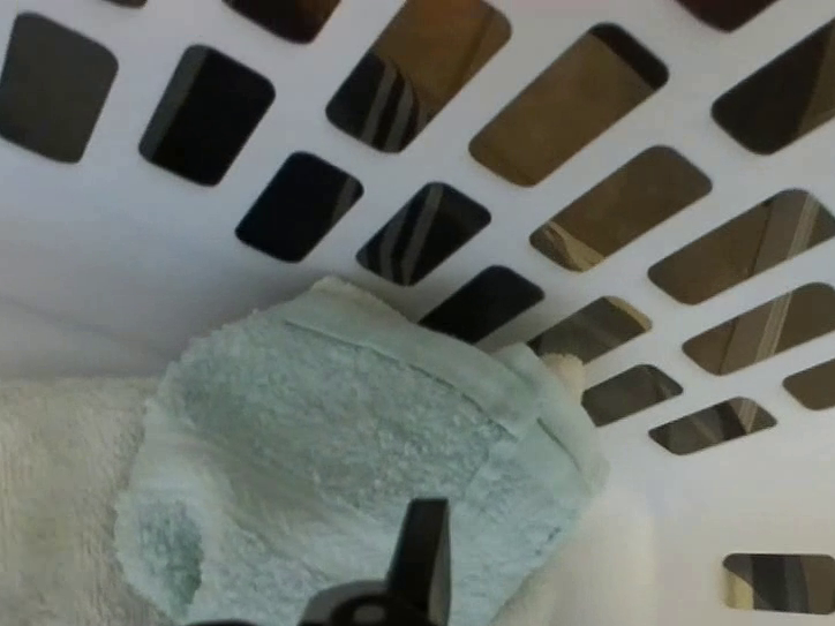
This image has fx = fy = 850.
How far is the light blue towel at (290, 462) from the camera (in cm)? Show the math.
Physical span ≈ 12.3 cm
Edge pixels: (147, 411), (548, 554)
Span in pixels = sqrt((548 - 147)^2 + (554 - 411)^2) = 426 px
Distance = focal length * physical span / span in pixels = 850 * 12.3 / 426 = 24.5 cm
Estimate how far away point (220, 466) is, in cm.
22.3
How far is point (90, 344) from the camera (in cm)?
24.8
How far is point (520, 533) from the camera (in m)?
0.250
